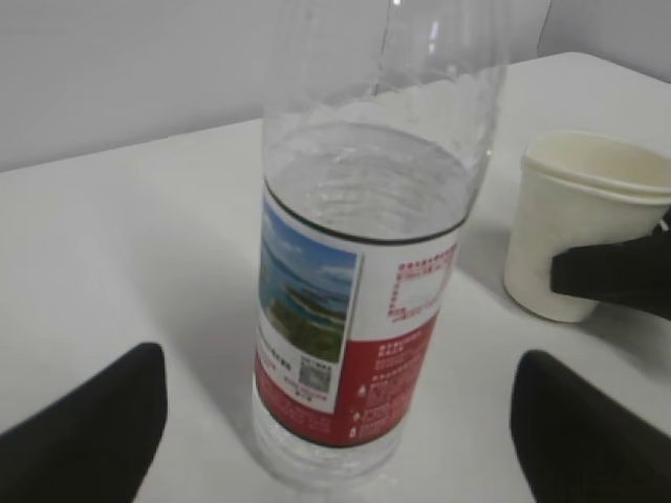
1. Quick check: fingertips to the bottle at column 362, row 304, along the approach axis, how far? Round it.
2 centimetres
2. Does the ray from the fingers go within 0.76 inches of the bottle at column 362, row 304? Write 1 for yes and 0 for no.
1
